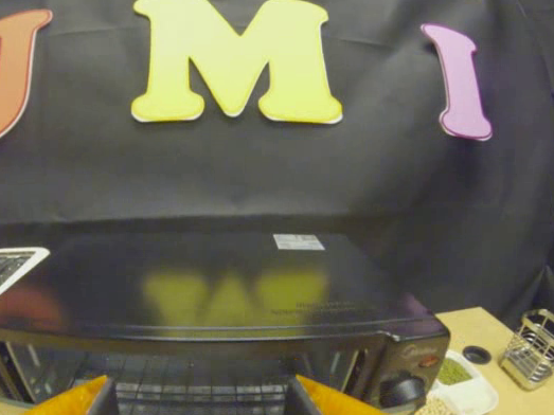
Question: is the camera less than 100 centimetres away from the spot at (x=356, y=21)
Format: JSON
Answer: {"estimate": true}

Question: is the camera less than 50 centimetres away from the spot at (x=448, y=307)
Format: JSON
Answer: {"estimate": false}

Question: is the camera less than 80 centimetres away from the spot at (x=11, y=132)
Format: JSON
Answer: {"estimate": true}

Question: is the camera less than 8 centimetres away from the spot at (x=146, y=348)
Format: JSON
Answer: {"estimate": false}

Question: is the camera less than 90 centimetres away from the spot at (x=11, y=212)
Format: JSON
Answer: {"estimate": true}

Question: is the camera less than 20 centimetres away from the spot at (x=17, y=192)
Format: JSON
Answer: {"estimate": false}

